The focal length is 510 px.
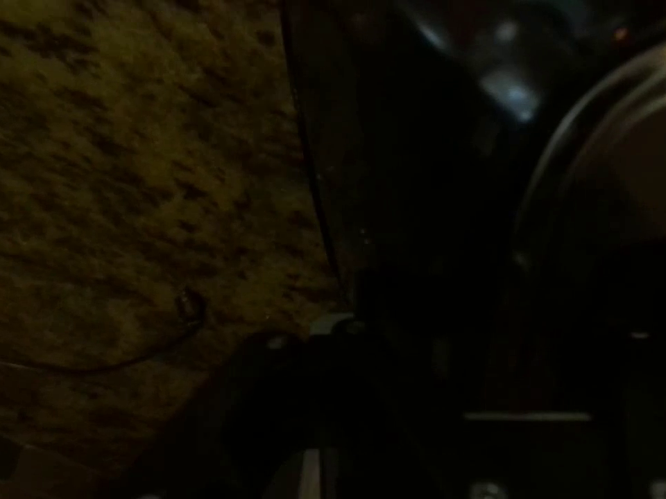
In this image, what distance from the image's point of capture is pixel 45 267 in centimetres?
45.5

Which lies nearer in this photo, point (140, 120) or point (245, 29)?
point (245, 29)

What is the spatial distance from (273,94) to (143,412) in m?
0.418

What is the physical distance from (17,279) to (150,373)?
16.2 cm

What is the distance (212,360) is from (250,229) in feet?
0.582

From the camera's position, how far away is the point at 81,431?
615mm

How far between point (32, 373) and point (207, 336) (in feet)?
0.624

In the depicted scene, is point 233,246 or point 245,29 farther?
point 233,246

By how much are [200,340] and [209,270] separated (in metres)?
0.096

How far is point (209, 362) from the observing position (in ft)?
1.779

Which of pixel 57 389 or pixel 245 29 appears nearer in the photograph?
pixel 245 29

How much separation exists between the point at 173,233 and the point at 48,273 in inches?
4.77

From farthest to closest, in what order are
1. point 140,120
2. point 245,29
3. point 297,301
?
point 297,301, point 140,120, point 245,29

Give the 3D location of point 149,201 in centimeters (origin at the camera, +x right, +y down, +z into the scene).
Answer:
(-14.8, -3.9, 41.8)

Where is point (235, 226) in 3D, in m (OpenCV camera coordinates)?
(-0.083, -0.019, 0.437)

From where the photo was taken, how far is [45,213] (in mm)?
420

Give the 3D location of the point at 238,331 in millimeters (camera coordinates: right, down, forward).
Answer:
(-95, 83, 517)

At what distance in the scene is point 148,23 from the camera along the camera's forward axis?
33.5cm

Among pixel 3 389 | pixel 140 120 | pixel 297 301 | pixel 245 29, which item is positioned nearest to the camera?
pixel 245 29

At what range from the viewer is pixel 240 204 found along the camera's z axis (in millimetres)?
423

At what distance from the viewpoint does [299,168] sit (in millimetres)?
405

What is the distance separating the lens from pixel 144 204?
0.419 m

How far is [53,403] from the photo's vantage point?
578mm
